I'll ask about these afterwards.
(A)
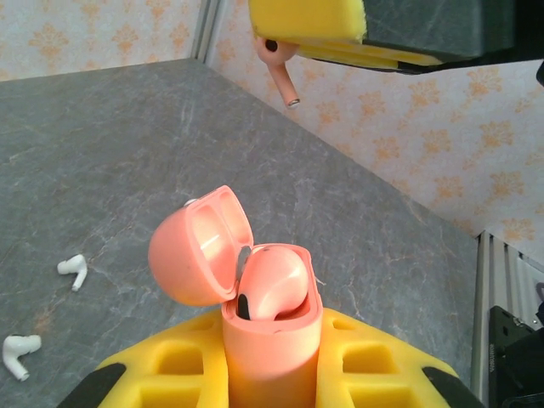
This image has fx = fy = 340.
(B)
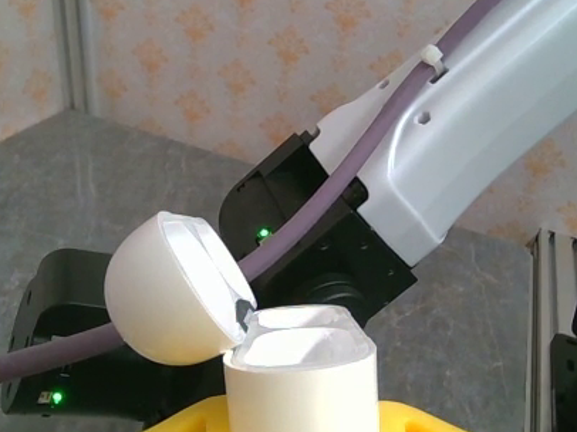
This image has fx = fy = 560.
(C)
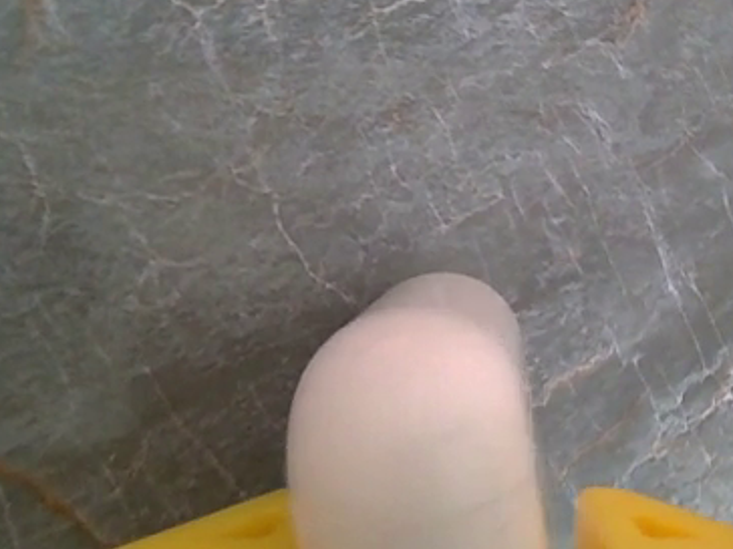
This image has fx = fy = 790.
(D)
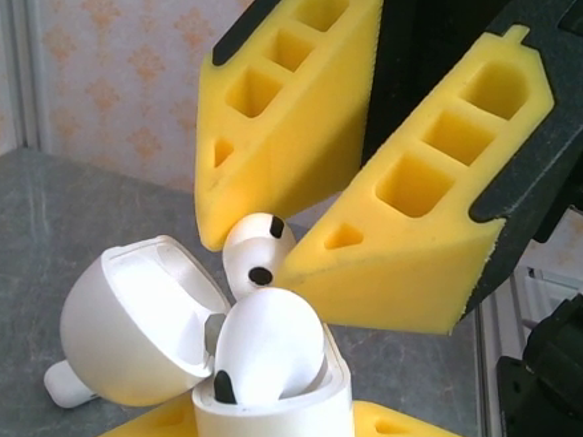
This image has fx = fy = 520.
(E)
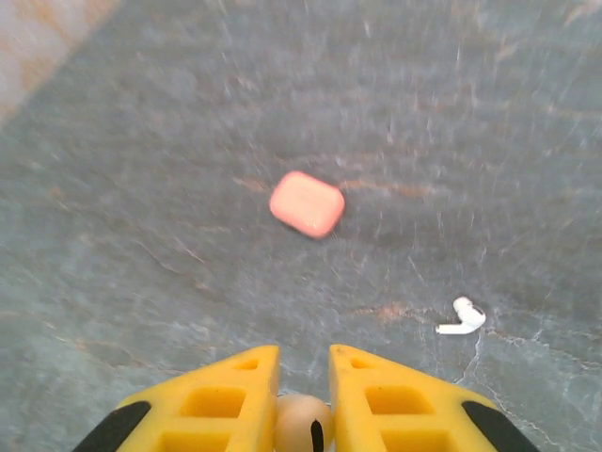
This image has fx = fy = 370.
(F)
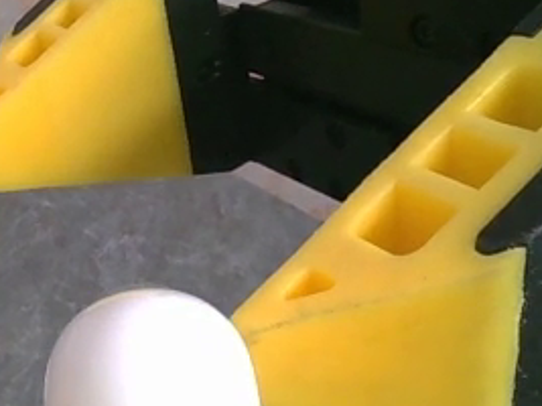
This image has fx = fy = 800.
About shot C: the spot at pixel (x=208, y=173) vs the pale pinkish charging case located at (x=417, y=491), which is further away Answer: spot at pixel (x=208, y=173)
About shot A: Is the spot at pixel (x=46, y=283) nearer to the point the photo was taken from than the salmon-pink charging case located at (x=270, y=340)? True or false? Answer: false
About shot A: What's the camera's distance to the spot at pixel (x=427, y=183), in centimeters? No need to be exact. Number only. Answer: 66
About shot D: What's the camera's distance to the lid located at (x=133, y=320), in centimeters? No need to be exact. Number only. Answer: 6
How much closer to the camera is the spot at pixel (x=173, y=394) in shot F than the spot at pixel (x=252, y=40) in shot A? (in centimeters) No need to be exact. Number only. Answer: 66
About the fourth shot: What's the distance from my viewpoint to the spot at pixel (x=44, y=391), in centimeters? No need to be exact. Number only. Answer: 44
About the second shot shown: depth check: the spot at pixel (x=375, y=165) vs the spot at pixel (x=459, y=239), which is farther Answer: spot at pixel (x=459, y=239)
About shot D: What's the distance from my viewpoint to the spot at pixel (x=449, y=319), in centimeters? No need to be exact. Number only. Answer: 10
